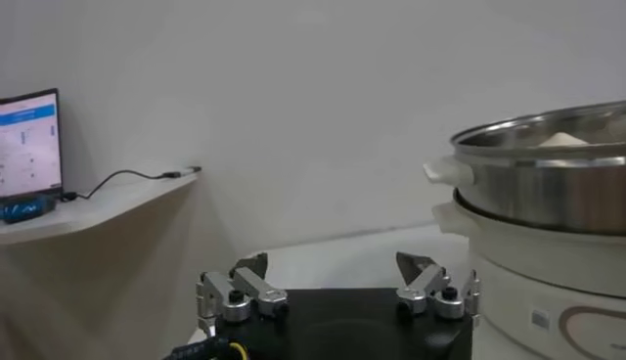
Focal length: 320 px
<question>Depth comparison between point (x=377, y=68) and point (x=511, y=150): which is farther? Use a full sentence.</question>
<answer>Of point (x=377, y=68) and point (x=511, y=150), the one sitting further away is point (x=377, y=68).</answer>
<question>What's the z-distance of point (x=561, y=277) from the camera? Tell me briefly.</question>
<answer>The scene depth at point (x=561, y=277) is 28.1 cm.</answer>
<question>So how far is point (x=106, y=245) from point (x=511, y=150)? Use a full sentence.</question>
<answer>Point (x=511, y=150) lies at a distance from point (x=106, y=245) of about 90.3 cm.</answer>
